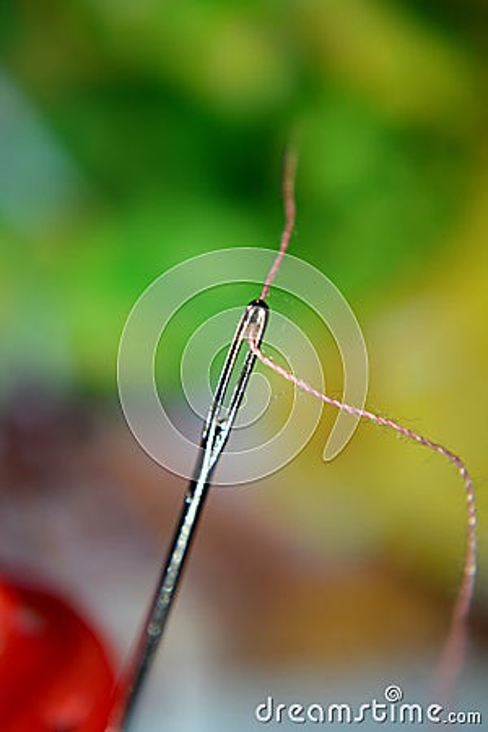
[request] Does the cotton thread near 467,575 lie beyond 10 centimetres of the camera? (yes/no)
[reply] No.
[request] I need to know if the needle near 196,501 is closer than 3.8 centimetres to the camera. (yes/no)
[reply] No.
[request] Along the viewing direction, how far away is the spot at 482,628? A rough figure will do.
[reply] About 6 centimetres.
[request] Along the viewing direction, how far away is the spot at 366,381? A rough figure will do.
[reply] About 6 centimetres.
[request] Given 3 centimetres, is the spot at 384,274 nearer the camera than that? (yes/no)
[reply] No.
[request] What's the depth of the spot at 335,213 in this frame? A rough figure will do.
[reply] About 6 centimetres.
